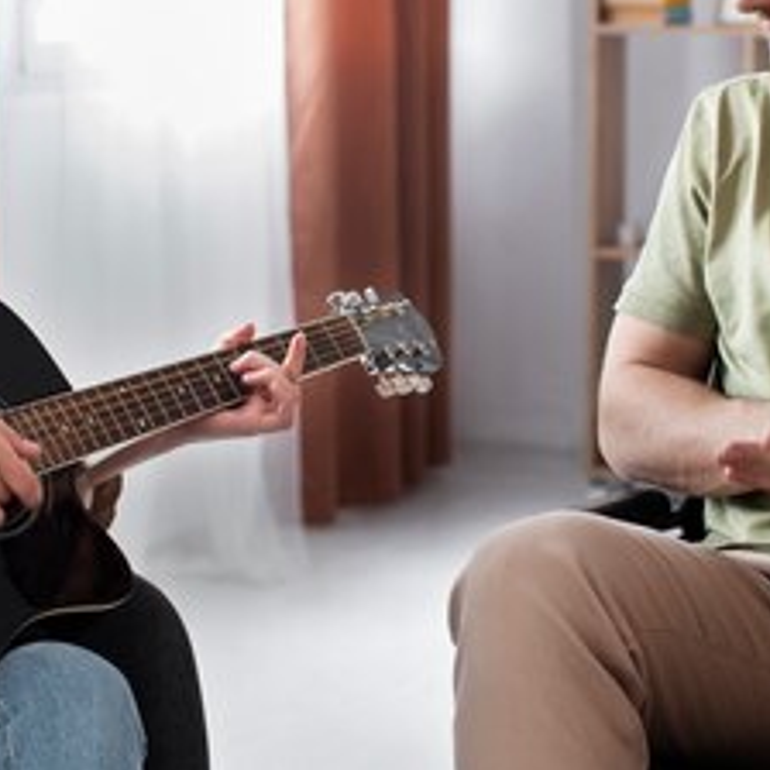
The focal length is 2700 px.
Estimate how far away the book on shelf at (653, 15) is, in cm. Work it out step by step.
Edge pixels: (605, 18), (690, 16)
True size ≈ 16.3 cm
Apparent size = √((690 - 605)² + (18 - 16)²) = 85 px
Distance = focal length · true size / apparent size = 2700 · 16.3 / 85 = 517.8 cm
